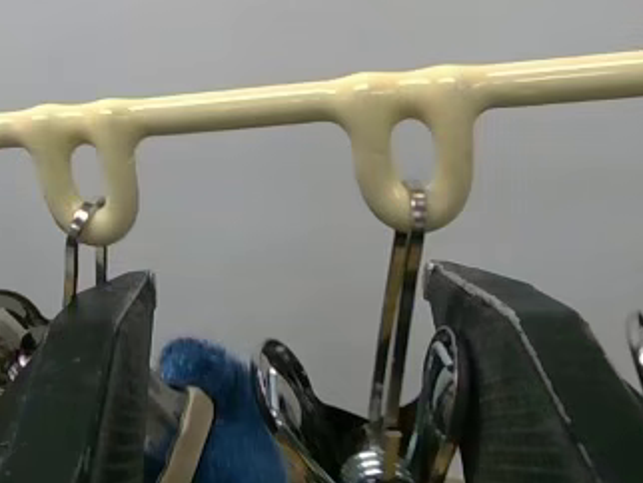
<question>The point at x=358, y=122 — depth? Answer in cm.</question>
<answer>12.1</answer>
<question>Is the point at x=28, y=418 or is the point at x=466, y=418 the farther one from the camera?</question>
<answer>point at x=466, y=418</answer>
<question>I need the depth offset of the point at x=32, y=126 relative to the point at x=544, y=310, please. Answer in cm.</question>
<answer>3.2</answer>
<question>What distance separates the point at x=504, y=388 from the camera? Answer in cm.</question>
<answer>8.3</answer>
